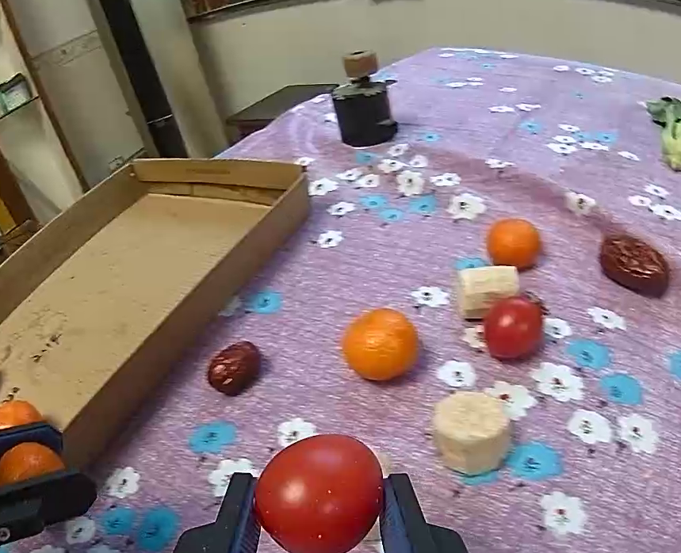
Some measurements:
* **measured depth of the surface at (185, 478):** 207 mm
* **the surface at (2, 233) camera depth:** 1737 mm
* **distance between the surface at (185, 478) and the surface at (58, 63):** 2156 mm
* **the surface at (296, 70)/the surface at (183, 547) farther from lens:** The surface at (296, 70)
